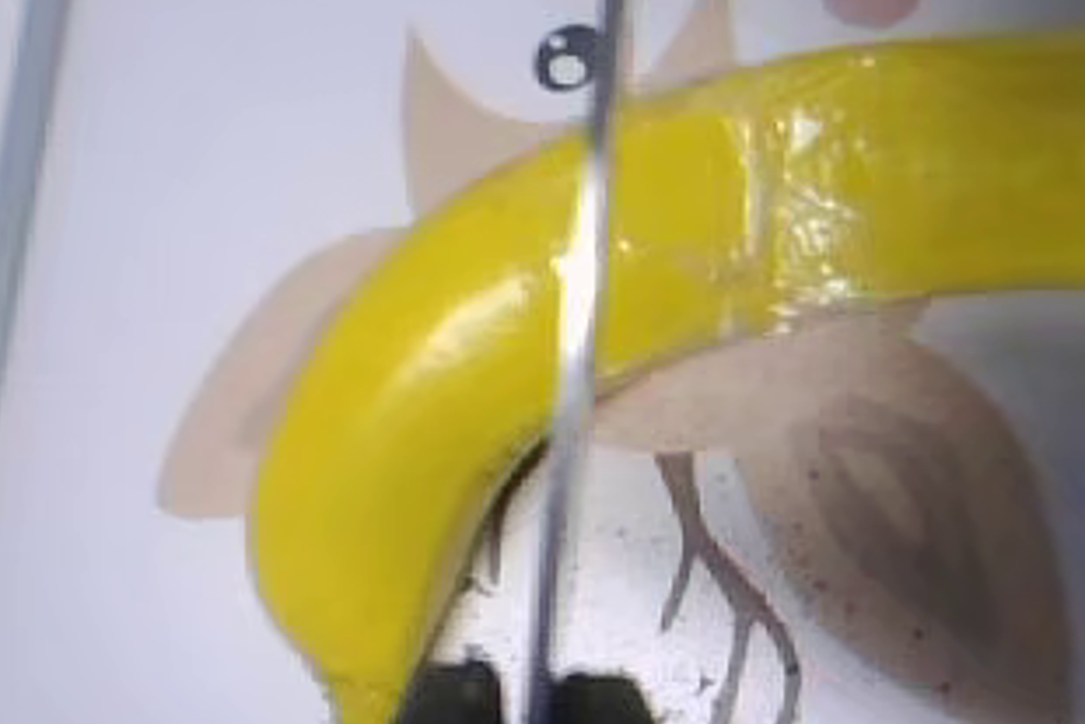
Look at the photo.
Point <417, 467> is 3 centimeters above the table.
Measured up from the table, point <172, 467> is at 0 centimeters.
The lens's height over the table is 25 centimeters.
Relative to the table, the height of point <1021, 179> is 3 centimeters.
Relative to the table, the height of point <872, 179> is 3 centimeters.
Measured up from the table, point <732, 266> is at 3 centimeters.
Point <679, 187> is 3 centimeters above the table.
